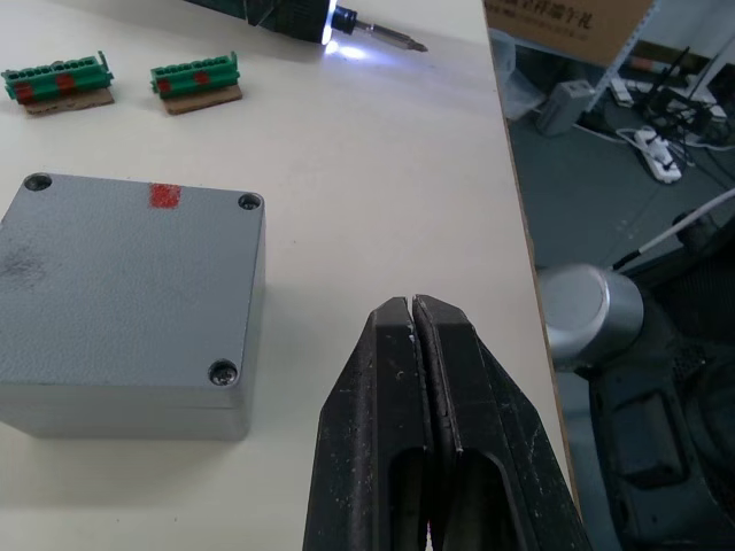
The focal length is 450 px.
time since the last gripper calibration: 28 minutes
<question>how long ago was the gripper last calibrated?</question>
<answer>28 minutes ago</answer>
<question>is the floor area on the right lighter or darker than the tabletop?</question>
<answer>darker than the tabletop</answer>
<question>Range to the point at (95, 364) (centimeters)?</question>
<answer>11.3</answer>
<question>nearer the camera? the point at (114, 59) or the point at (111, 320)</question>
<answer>point at (111, 320)</answer>
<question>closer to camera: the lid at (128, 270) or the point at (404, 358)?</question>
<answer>point at (404, 358)</answer>
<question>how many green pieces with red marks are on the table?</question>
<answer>two</answer>
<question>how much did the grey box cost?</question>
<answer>can't tell from the photo</answer>
